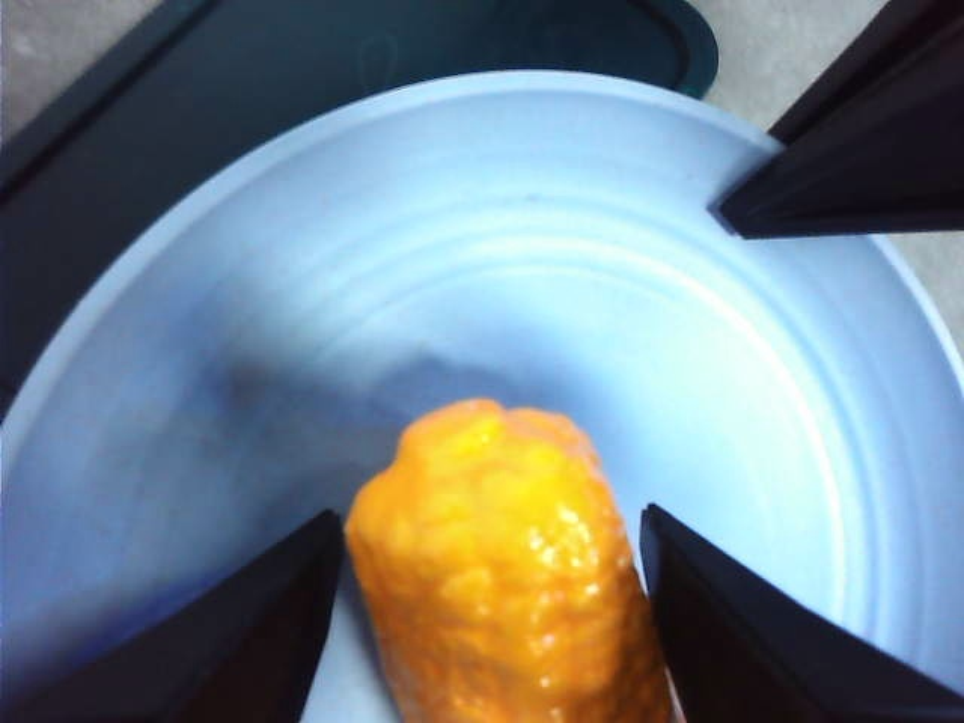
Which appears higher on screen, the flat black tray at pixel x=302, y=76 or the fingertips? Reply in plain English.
The flat black tray at pixel x=302, y=76 is higher in the photo.
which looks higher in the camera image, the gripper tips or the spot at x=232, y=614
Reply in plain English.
In the camera image, the gripper tips appear higher than the spot at x=232, y=614.
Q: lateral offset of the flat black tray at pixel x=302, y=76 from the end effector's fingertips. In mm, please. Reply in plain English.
Roughly 68 mm left.
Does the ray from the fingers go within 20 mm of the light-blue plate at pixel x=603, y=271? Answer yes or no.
no
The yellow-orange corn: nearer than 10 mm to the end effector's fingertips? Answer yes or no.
no
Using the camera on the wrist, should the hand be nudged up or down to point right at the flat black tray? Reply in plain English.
I'd say up.
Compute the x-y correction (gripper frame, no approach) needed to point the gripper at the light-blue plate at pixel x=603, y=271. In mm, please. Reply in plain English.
Go 23 mm right and 37 mm up.
